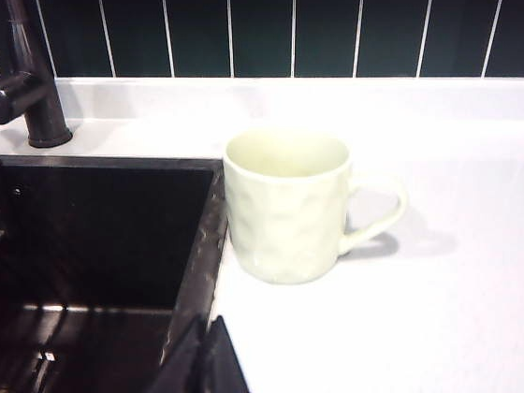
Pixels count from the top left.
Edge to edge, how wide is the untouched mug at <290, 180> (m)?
I'd put it at 0.120 meters.
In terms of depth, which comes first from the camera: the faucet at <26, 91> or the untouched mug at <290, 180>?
The untouched mug, by the look of it.
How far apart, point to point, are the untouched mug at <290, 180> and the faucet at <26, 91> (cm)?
Straight line: 34.4 centimeters.
